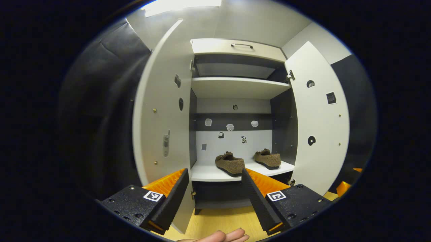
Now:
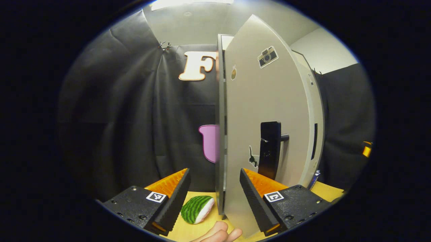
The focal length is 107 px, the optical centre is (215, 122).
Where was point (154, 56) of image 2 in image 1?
[146, 63]
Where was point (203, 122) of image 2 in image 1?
hidden
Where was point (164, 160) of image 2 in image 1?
hidden
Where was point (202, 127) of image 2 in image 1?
hidden
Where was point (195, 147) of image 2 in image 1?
hidden
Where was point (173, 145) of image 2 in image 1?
hidden
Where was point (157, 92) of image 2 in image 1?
hidden
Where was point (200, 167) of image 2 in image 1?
hidden
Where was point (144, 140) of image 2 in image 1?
hidden
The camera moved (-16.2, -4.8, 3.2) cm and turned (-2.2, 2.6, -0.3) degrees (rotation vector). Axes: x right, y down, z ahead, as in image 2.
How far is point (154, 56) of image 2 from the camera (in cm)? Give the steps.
In image 1: (146, 63)
Lens distortion: too large to triangulate
Depth: about 53.0 cm
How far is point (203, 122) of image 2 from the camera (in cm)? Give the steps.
In image 1: hidden, so can't triangulate
Depth: about 65.6 cm
